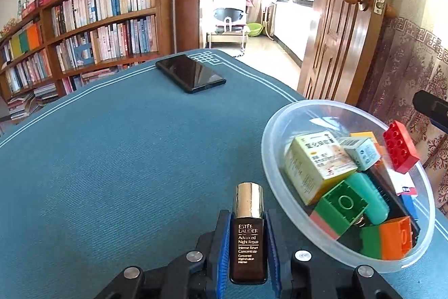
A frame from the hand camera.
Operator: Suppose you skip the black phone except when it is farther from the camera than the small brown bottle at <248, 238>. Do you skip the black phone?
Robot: No.
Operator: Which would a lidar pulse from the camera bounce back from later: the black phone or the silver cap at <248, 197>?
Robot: The black phone.
